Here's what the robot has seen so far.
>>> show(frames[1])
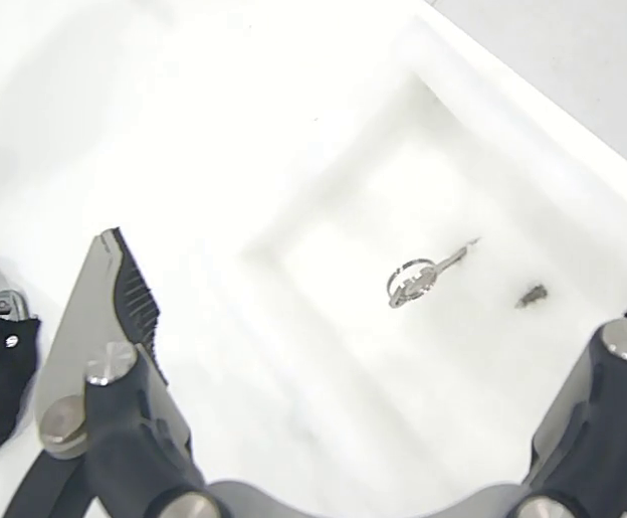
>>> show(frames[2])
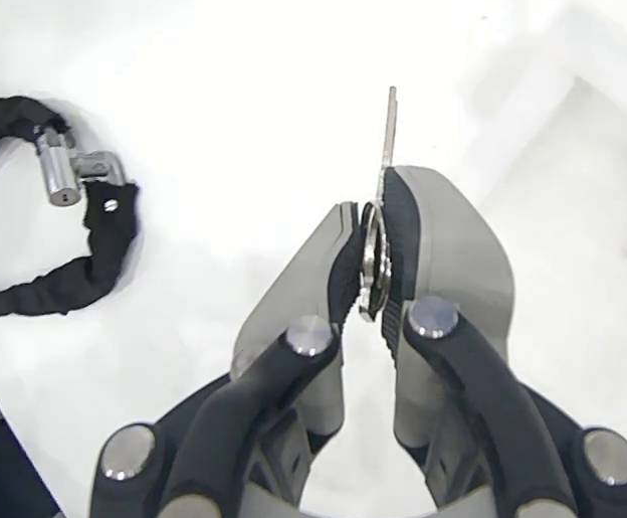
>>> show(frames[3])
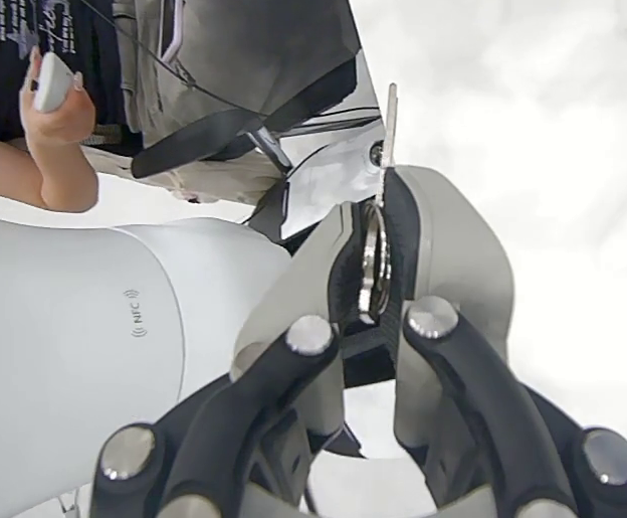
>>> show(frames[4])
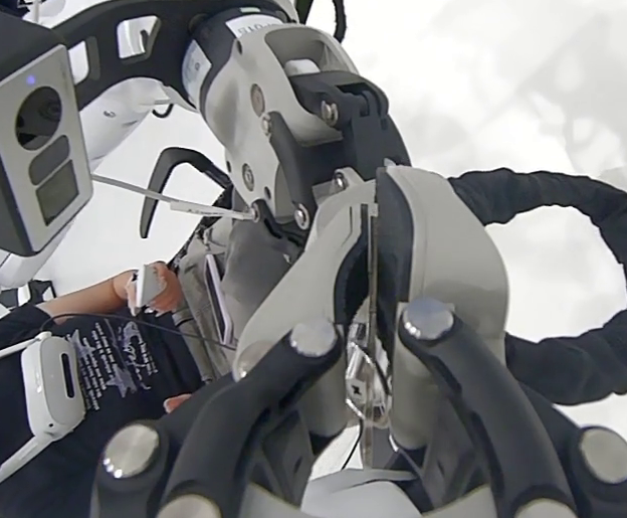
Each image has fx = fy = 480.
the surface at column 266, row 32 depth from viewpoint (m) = 0.170
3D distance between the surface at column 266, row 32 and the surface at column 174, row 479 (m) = 0.150
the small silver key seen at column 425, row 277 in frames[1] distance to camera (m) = 0.230
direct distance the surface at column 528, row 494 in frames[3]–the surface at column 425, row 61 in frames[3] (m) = 0.429
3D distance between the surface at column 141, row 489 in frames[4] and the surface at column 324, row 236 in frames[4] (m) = 0.059
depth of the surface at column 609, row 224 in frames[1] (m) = 0.166
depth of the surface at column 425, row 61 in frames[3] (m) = 0.426
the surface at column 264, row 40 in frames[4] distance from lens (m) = 0.169
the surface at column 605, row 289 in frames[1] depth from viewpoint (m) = 0.193
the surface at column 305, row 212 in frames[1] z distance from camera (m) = 0.270
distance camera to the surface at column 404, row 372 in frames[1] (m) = 0.236
